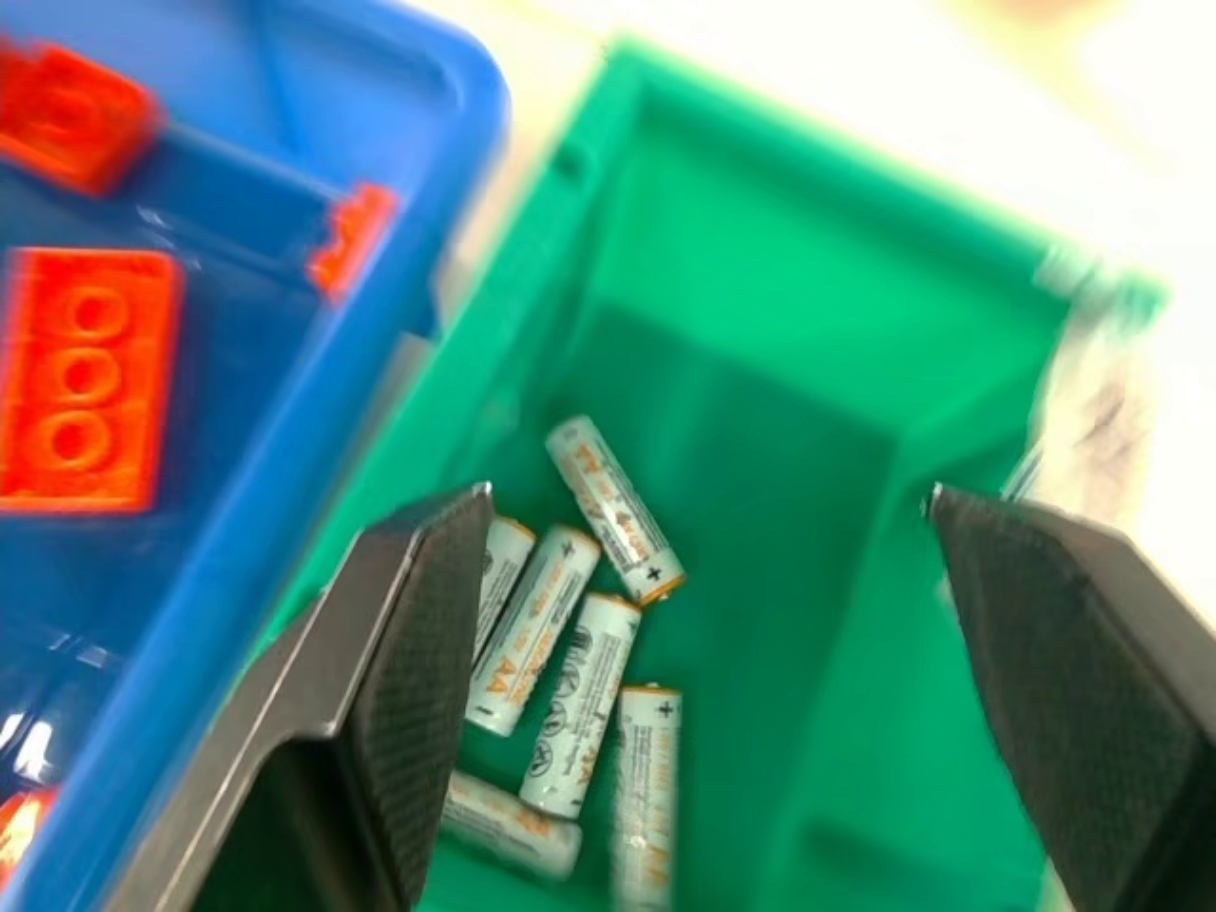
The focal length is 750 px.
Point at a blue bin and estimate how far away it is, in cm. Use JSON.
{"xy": [297, 99], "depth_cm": 18.0}
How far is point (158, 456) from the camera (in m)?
0.174
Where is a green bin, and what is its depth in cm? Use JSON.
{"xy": [736, 318], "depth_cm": 20.9}
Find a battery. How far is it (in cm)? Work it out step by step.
Location: (572, 732)
Endpoints: (546, 813), (618, 596)
Apparent size = √((618 - 546)² + (813 - 596)²) = 229 px
Real size ≈ 5.4 cm
Depth = focal length · real size / apparent size = 750 · 5.4 / 229 = 17.7 cm
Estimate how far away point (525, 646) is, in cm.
18.6
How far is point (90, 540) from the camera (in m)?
0.167
